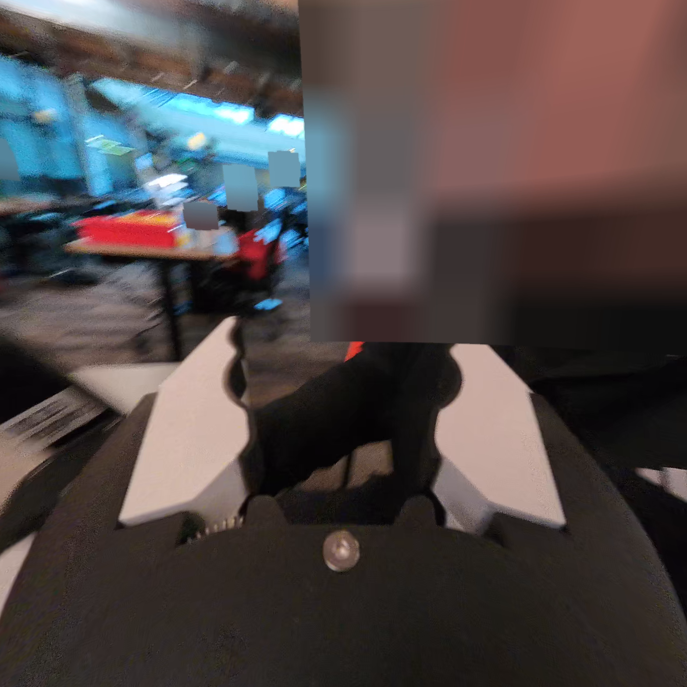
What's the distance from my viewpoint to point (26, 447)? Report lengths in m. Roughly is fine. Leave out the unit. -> 0.17
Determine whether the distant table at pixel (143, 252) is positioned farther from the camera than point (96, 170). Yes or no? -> no
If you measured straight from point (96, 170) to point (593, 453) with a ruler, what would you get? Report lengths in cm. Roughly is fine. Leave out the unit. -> 705
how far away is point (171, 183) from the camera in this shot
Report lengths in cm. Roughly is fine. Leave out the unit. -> 319
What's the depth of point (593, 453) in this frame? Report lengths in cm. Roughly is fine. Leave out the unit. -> 20
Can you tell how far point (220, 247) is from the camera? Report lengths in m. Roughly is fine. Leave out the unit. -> 1.84
